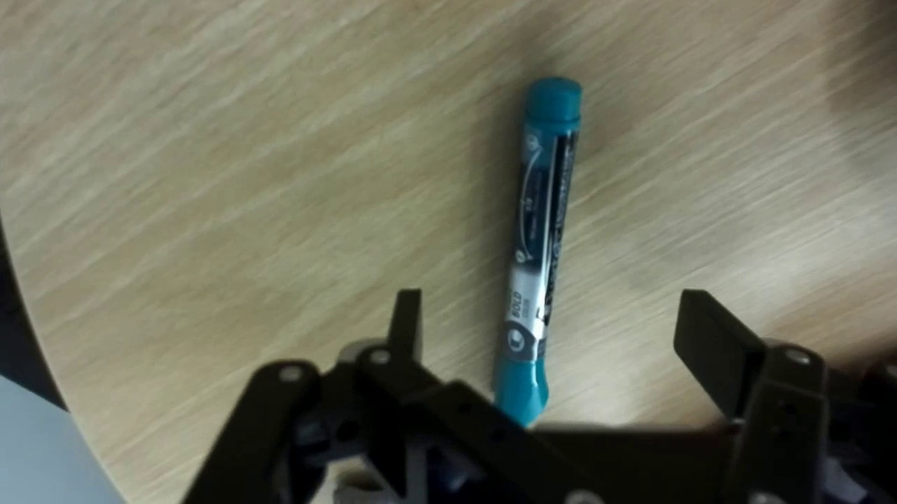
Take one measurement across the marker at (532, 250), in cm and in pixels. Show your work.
True span ≈ 1.4 cm
Edge pixels: (514, 248), (559, 253)
Span in the image = √((559 − 514)² + (253 − 248)²) = 45 px
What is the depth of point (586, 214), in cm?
17.4
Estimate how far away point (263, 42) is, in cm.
13.6
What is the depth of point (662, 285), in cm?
19.4
